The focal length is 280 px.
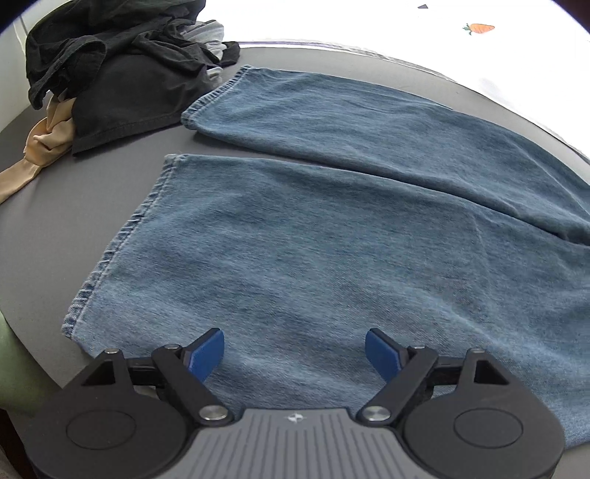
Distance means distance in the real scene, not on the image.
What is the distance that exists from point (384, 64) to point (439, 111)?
23.6 centimetres

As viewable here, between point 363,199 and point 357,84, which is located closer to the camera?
point 363,199

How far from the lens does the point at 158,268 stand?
192 mm

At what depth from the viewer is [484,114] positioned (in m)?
0.357

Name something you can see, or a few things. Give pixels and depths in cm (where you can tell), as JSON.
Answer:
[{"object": "tan garment", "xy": [41, 147]}, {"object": "grey table", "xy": [74, 192], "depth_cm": 26.2}]

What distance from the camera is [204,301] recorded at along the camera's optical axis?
181 millimetres

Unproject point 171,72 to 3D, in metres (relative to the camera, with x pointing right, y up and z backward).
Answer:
(-0.178, 0.286, -0.297)

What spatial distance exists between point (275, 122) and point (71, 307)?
0.293 m

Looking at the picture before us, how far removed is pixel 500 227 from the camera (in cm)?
21.2

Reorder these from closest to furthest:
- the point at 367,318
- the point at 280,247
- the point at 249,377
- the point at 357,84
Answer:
the point at 249,377 < the point at 367,318 < the point at 280,247 < the point at 357,84

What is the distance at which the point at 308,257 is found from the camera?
0.203 m

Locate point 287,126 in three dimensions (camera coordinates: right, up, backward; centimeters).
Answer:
(-0.8, 16.7, -29.4)

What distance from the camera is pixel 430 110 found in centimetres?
31.7

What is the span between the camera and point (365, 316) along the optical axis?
18.0cm

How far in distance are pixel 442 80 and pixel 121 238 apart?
2.101ft

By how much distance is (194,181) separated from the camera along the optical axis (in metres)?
0.240

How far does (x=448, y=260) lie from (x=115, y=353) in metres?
0.231

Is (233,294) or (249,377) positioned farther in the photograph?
(233,294)
